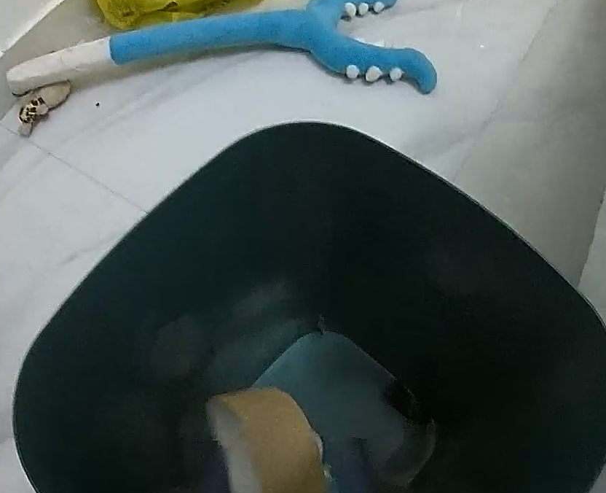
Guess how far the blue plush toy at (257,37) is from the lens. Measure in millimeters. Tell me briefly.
I'd say 616 mm.
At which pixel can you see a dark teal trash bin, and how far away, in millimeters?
(541,311), 187 mm
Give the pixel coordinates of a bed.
This photo doesn't show any bed.
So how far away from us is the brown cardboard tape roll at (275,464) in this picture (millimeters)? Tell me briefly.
About 102 mm.
